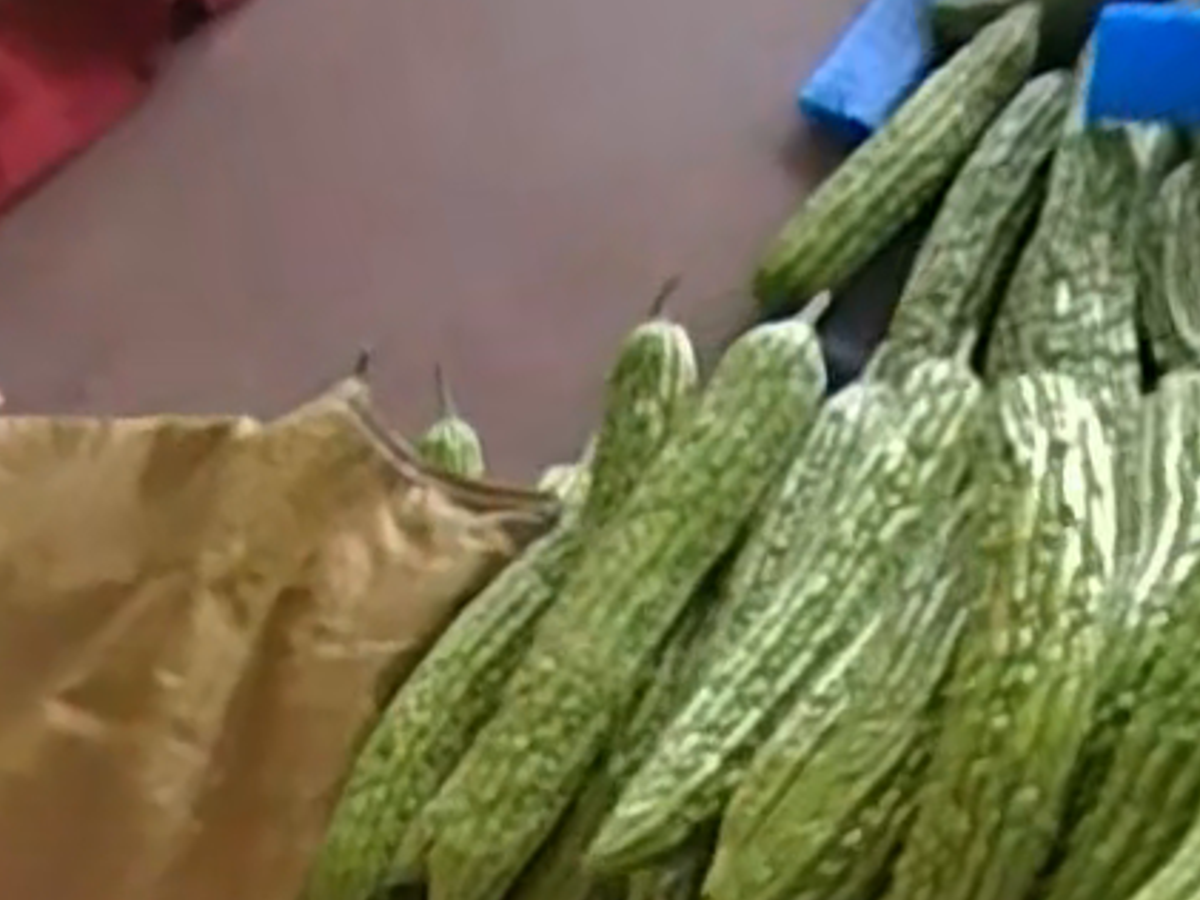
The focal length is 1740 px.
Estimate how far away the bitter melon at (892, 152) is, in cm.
99.0
